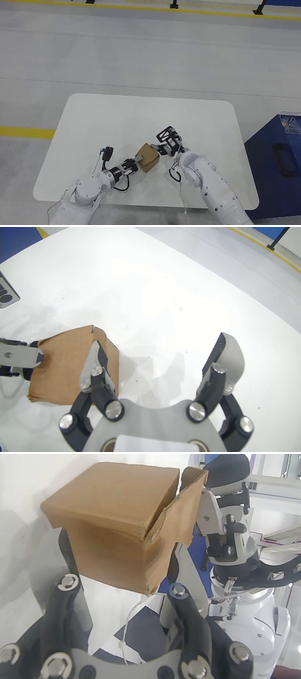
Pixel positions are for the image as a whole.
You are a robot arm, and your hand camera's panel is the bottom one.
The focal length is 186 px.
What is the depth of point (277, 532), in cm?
611.5
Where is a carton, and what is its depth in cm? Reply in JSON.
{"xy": [117, 512], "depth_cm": 11.4}
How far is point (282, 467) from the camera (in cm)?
530.2
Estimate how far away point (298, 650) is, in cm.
476.7
